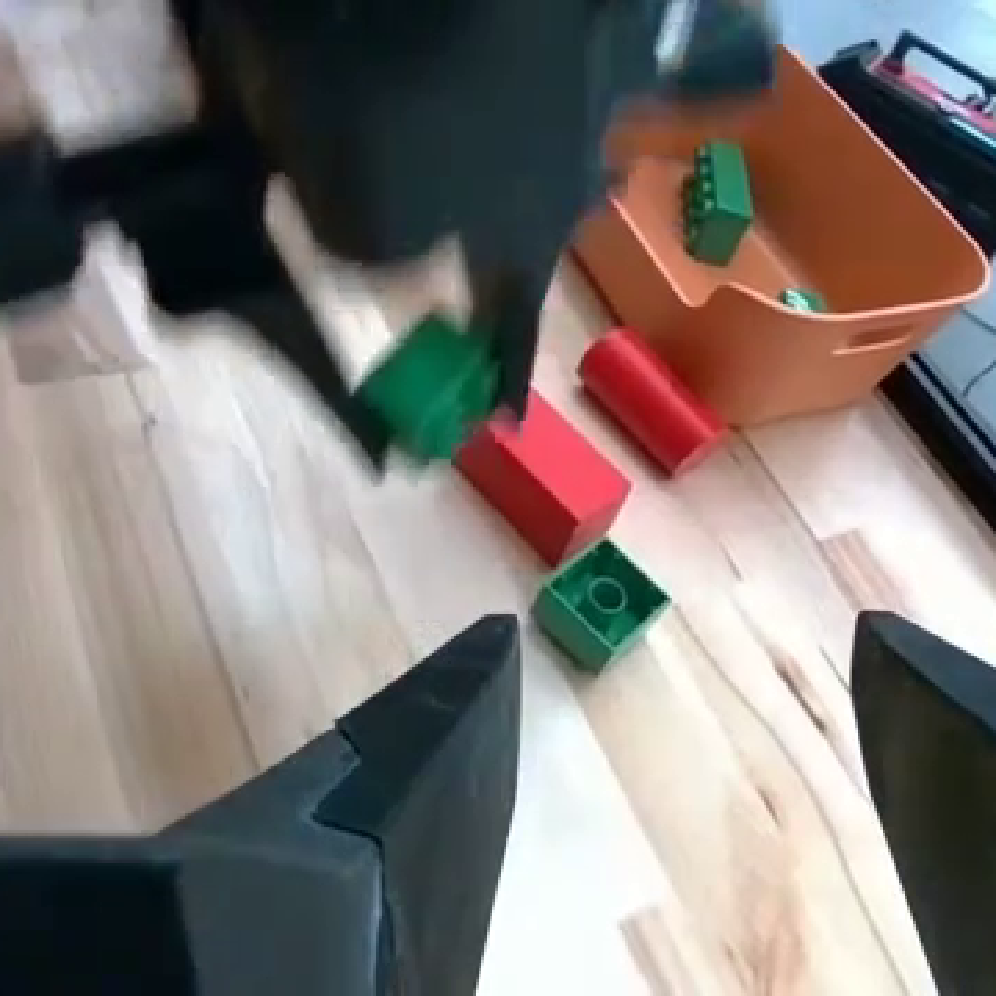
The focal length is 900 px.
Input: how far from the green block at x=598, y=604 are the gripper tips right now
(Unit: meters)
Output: approximately 0.196 m
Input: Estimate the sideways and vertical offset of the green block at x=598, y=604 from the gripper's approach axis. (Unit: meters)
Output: left by 0.012 m, down by 0.084 m
